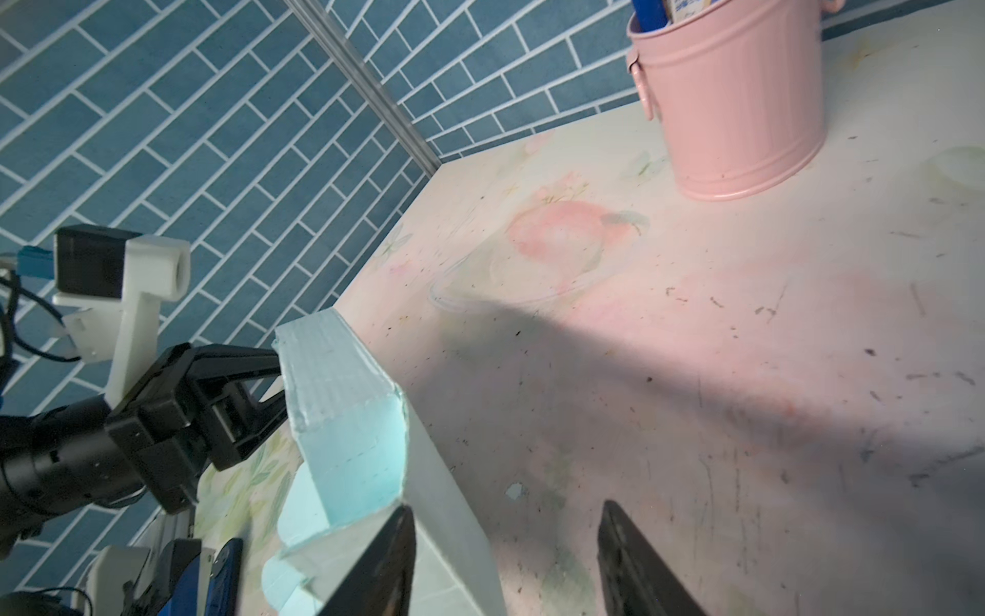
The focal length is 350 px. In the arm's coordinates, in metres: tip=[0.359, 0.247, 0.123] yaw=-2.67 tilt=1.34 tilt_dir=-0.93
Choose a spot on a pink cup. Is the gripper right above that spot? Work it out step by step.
Pink cup: at (726, 71)
Where the gripper would land: (639, 597)
Offset right in the image ~ 0.142 m
Offset up in the image ~ 0.196 m
Image right, in the arm's axes = (cos(yaw), sin(yaw)) = (cos(-2.67), sin(-2.67)) = (-0.891, -0.454)
Image up, in the arm's axes = (-sin(yaw), cos(yaw)) = (0.454, -0.891)
Move = offset right * image right + offset up * image up = 0.142 * (-0.891, -0.454) + 0.196 * (0.454, -0.891) = (-0.038, -0.239) m
New position = tip + move = (0.359, 0.247) + (-0.038, -0.239) = (0.321, 0.008) m
Distance to move = sqrt((-0.038)**2 + (-0.239)**2) = 0.242 m
Lined up (within 0.02 m)? 0.242 >= 0.02, so no
